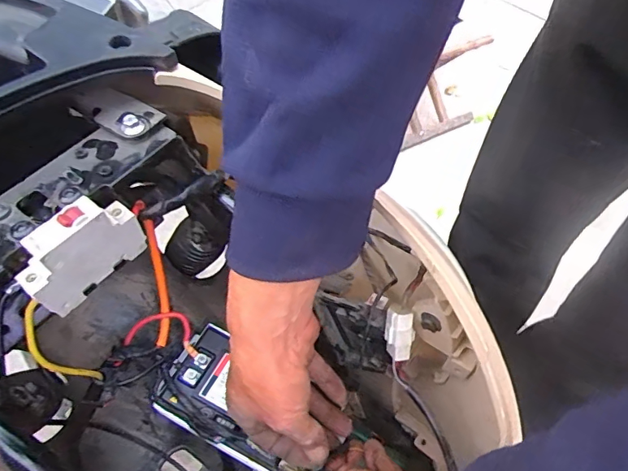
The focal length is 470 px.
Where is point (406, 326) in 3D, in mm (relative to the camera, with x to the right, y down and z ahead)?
(75, 73, 374)

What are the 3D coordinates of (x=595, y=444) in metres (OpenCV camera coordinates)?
(0.104, 0.077, 0.170)

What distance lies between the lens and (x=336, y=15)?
0.190m

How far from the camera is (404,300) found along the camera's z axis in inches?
14.90

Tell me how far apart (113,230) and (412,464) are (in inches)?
15.19

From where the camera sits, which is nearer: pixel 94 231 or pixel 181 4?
pixel 94 231

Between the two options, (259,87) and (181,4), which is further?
(181,4)

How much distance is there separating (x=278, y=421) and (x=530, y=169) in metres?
0.382

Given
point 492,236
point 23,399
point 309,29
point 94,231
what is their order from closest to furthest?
point 309,29
point 94,231
point 23,399
point 492,236

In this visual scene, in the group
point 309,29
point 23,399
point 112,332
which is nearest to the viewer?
point 309,29

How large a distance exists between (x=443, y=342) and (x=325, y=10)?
0.279 meters

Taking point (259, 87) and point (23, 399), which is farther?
point (23, 399)

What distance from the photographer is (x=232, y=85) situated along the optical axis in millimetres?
226

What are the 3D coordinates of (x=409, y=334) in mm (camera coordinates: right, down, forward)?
(78, 81, 377)

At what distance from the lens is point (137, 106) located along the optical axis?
1.116ft

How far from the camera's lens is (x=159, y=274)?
401 millimetres

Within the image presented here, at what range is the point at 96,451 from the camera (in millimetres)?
447

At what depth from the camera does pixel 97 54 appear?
317 millimetres

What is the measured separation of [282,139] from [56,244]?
0.504 feet

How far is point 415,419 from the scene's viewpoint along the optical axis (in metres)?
0.498

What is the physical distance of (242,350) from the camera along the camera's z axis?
29.3 cm

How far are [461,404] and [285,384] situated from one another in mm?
212

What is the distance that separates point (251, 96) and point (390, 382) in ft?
1.285
